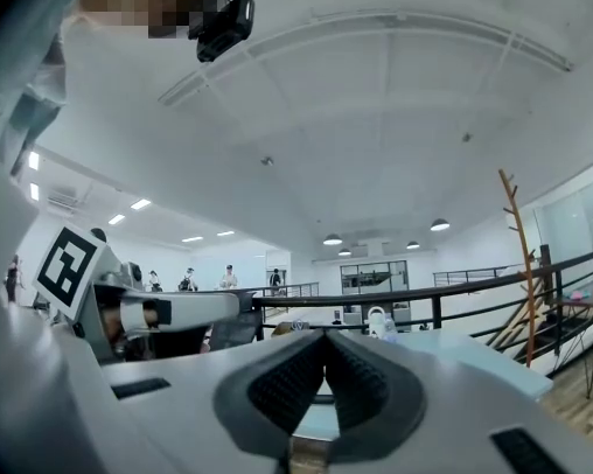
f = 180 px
Give me the range from the camera to pixel x=326, y=221. Measure in centimeters. Use a full sentence.
Seen from the camera, pixel x=326, y=221 lies at a depth of 596 centimetres.
What is the true 3D distance from pixel x=447, y=118 to pixel x=326, y=221? Measure in centimeters. Use a full sentence.
Taking depth into account, pixel x=447, y=118 and pixel x=326, y=221 are 451 centimetres apart.
If I'm looking through this camera, how far away is pixel x=357, y=180? Measure in centimeters. Tell me briefly.
The camera depth at pixel x=357, y=180 is 400 centimetres.
Compute the depth of pixel x=207, y=107 in camera coordinates. Measure in centimeters. Tell me briefly.
Along the camera's viewing axis, pixel x=207, y=107 is 221 centimetres out.
For this image, determine the depth of pixel x=213, y=118. Measure in centimeters. Tell me briefly.
Pixel x=213, y=118 is at a depth of 242 centimetres.
